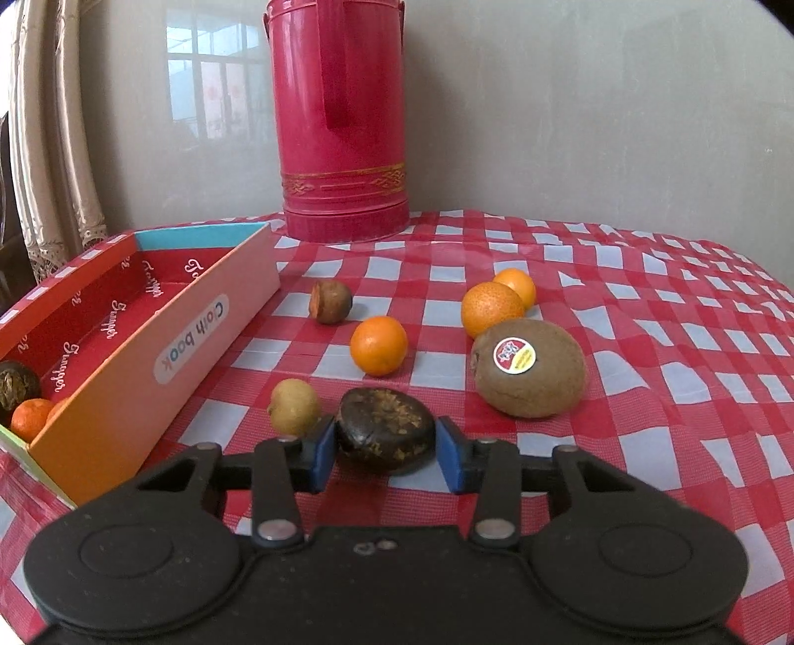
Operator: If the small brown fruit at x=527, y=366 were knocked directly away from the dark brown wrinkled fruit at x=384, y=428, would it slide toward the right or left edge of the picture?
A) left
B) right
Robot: B)
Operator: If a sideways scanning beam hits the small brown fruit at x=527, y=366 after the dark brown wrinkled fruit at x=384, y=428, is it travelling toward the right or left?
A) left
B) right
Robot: B)
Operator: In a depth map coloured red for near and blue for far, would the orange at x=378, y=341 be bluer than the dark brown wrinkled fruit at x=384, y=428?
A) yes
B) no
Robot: A)
